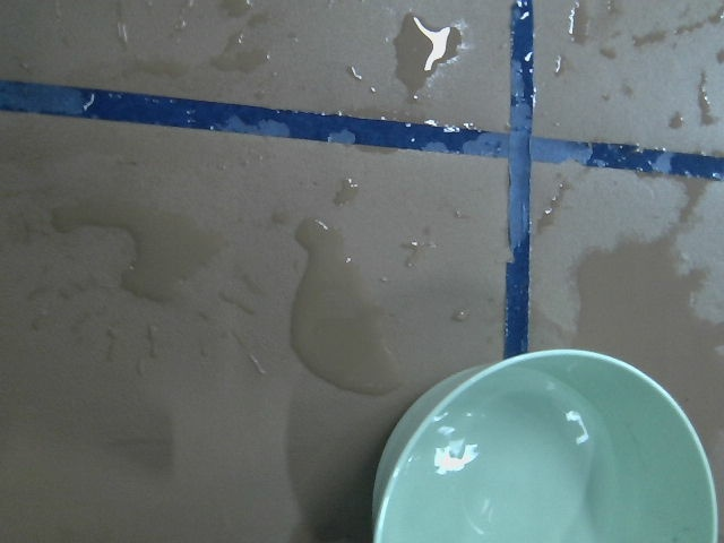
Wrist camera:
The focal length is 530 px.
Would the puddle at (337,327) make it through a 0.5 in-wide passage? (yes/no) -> No.
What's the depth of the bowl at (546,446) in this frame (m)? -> 0.206 m.
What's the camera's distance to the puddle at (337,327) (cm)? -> 19.3 cm.
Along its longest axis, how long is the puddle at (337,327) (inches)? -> 2.6 in.
